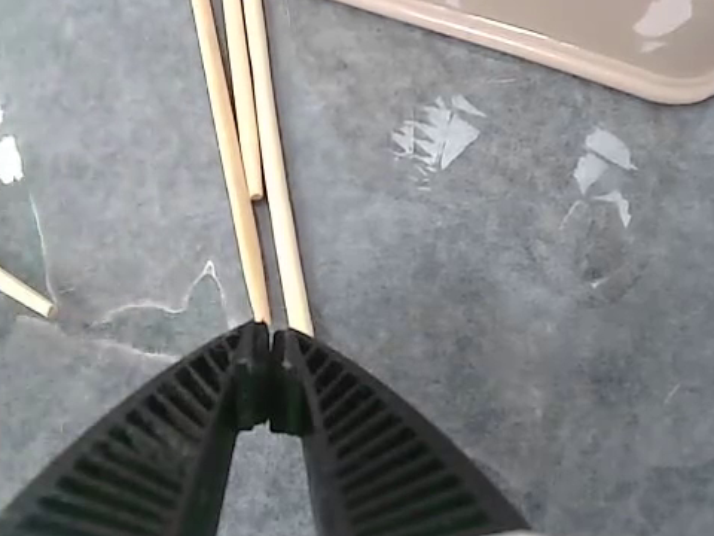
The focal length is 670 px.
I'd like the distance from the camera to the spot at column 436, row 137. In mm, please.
189

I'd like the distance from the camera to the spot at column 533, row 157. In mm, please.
184

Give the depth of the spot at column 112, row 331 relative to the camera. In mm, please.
182

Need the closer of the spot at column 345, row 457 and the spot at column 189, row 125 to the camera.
spot at column 345, row 457

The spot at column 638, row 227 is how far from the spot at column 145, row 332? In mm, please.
133

